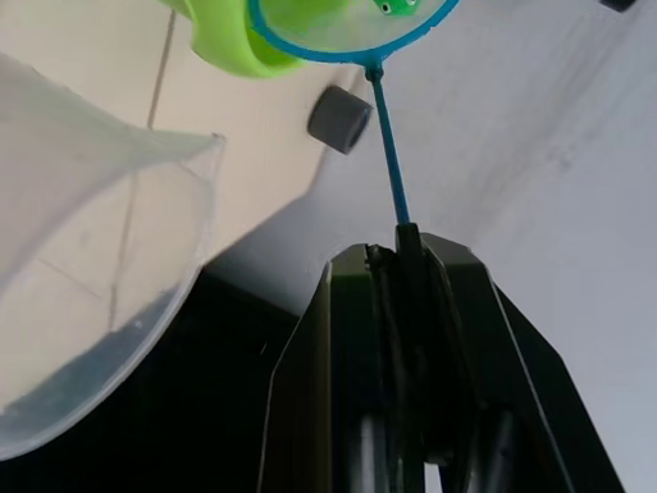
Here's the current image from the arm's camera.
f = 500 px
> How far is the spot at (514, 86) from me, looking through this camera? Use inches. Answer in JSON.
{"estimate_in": 21.2}
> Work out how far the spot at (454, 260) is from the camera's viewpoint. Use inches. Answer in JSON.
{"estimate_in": 3.0}
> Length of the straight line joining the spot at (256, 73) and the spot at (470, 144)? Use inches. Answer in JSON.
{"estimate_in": 17.8}
